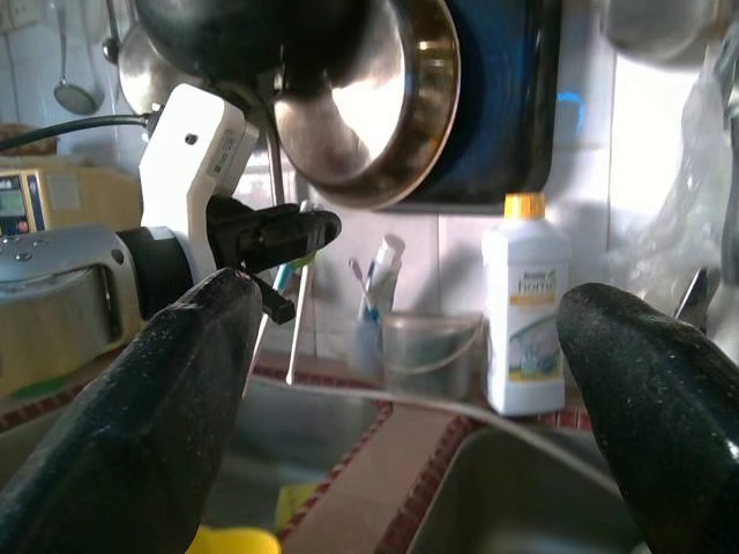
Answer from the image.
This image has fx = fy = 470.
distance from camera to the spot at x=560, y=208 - 522 millimeters
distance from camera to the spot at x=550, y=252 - 454 millimeters
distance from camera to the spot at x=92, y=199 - 685 millimeters
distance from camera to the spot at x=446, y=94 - 478 millimeters
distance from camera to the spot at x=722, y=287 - 395 millimeters
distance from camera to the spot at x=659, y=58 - 435 millimeters
